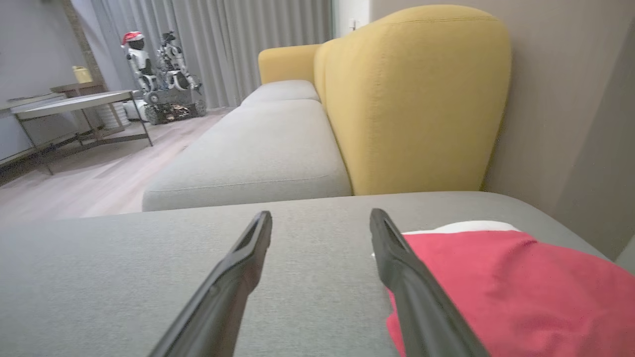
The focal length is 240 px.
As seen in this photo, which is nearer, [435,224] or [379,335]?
[379,335]

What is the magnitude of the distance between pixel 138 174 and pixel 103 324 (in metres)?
1.705

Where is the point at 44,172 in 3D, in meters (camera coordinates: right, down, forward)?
(-2.113, -0.201, 1.790)

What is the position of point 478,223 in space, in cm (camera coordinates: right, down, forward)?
(16.9, 2.7, 25.6)

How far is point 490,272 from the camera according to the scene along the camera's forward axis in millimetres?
186

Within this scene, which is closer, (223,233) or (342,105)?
(223,233)

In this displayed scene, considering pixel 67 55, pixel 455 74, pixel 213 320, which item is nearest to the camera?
pixel 213 320

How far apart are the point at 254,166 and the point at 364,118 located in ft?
1.023

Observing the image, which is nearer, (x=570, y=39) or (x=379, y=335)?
(x=379, y=335)

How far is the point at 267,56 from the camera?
8.600ft

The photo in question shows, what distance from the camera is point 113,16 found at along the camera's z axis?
9.584 ft

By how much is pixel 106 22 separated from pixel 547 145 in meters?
4.521

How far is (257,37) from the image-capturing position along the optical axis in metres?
3.215

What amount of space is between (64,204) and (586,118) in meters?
2.083

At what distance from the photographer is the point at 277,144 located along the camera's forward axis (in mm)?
756

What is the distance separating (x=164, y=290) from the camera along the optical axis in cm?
27.9

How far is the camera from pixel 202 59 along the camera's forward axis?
128.60 inches

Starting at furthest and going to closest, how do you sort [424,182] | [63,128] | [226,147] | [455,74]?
1. [63,128]
2. [226,147]
3. [424,182]
4. [455,74]

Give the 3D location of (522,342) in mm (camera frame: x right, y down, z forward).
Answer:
(131, 92, 150)

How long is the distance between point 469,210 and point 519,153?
0.233 meters

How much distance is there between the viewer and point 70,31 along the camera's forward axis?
2499 millimetres

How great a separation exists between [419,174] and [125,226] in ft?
1.950

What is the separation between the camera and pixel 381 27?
47.6cm
